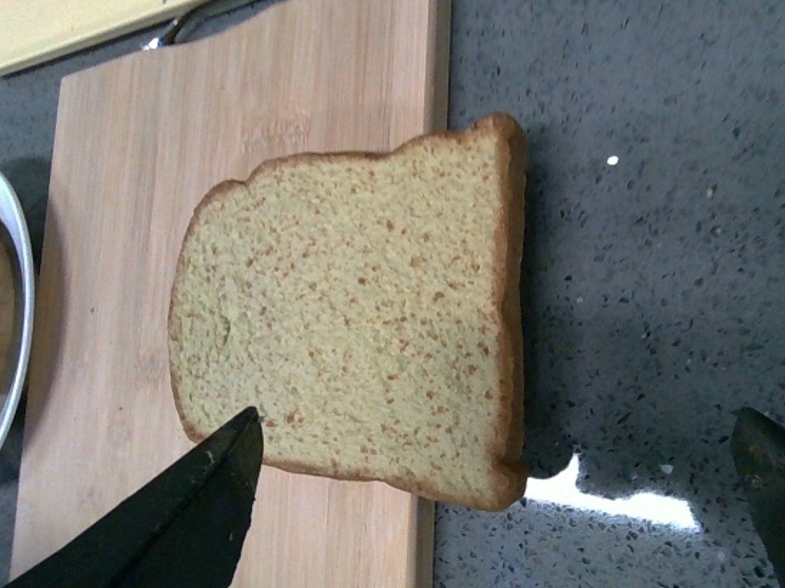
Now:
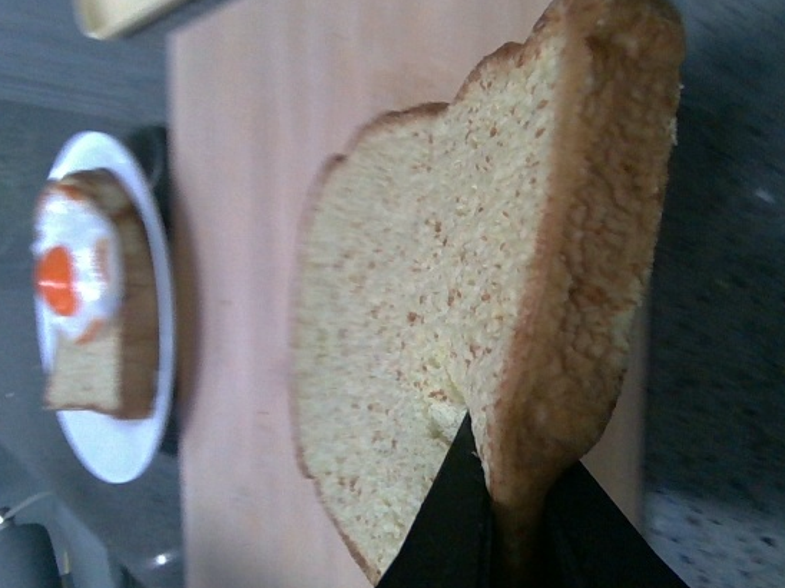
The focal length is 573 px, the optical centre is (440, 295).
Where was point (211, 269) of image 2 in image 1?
[79, 281]
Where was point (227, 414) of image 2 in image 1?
[80, 417]
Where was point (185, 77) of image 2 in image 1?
[71, 113]
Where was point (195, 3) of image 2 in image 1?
[87, 54]
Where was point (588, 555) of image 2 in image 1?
on the gripper
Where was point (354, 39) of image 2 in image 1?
[234, 89]
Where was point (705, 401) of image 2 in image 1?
hidden
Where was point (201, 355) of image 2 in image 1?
[57, 364]
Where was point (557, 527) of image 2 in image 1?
on the gripper
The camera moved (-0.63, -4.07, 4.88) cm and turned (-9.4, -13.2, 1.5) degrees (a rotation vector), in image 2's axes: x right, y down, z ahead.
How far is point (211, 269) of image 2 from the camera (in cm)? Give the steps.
In image 1: (79, 281)
Lens distortion: small
With the camera's turn undone = (79, 281) rotated by (9.4, 13.2, -1.5) degrees = (237, 199)
Shift in y = 199 - 269 = -70 px
Pixels from centre = 199 - 295 = -96 px
Depth = (focal length * move down - pixels from centre * move ahead) / shift = (573 * (-4.07) - (-96) * 4.88) / (-70) = (-2332.11 - (-468.48)) / (-70) = -1863.63 / (-70) = 26.6 cm
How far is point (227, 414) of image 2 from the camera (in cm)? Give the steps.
In image 1: (80, 417)
Lens distortion: small
With the camera's turn undone = (80, 417) rotated by (9.4, 13.2, -1.5) degrees = (250, 320)
Shift in y = 320 - 414 = -94 px
Pixels from centre = 320 - 295 = 25 px
Depth = (focal length * move down - pixels from centre * move ahead) / shift = (573 * (-4.07) - 25 * 4.88) / (-94) = (-2332.11 - 122) / (-94) = -2454.11 / (-94) = 26.1 cm
